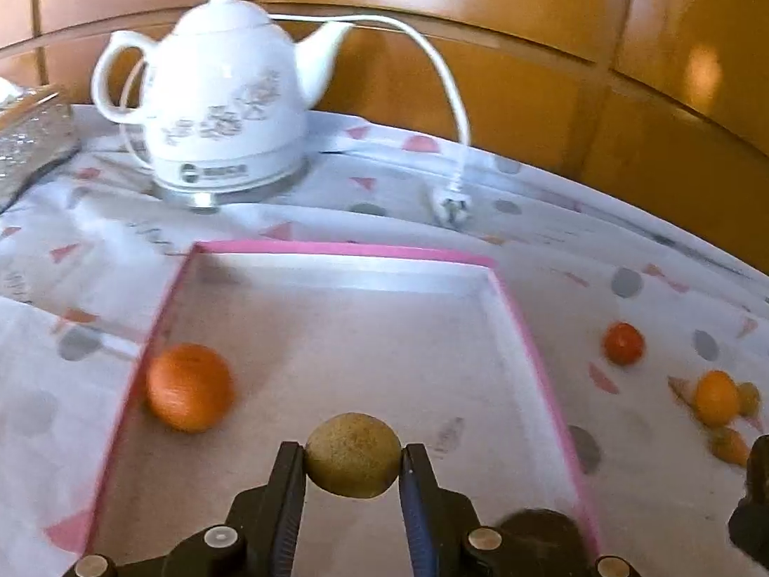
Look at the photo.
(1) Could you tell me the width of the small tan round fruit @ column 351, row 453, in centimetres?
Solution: 2.6cm.
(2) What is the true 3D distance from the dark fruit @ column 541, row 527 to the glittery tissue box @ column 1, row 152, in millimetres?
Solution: 532mm.
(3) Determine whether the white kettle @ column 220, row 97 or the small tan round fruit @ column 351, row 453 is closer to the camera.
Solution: The small tan round fruit.
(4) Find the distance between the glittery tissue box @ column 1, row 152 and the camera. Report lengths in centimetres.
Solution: 30.5cm.
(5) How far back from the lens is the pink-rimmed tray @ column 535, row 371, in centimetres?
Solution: 19.4cm.
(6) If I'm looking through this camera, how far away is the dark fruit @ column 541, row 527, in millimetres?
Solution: 141mm.
